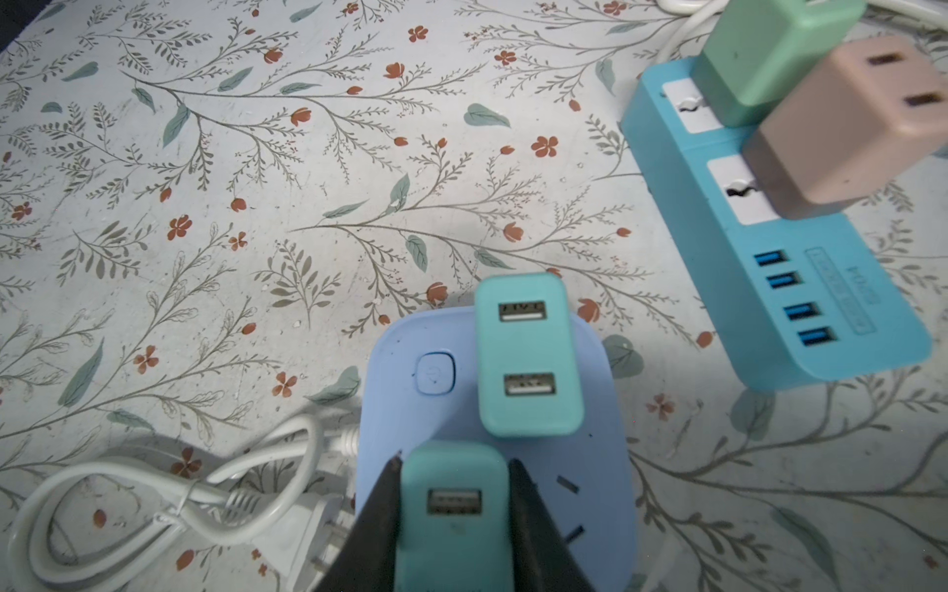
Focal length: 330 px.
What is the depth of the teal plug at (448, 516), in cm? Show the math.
Actual size ≈ 2.5 cm
Endpoints: (400, 516), (508, 516)
Apparent size = 508 - 400 = 108 px
Depth = focal length · actual size / apparent size = 330 · 2.5 / 108 = 7.6 cm
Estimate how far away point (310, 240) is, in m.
0.198
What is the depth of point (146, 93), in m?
0.265
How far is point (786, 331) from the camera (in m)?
0.124
